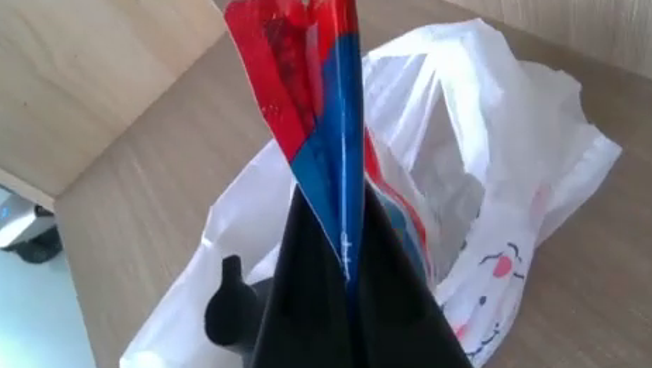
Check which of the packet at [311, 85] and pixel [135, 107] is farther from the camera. pixel [135, 107]
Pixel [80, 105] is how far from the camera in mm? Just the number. 535
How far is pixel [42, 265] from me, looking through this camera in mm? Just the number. 1621
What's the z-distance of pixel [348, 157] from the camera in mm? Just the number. 84
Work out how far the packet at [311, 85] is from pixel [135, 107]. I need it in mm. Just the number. 542
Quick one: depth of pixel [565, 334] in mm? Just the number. 267
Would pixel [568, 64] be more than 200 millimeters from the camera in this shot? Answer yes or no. Yes
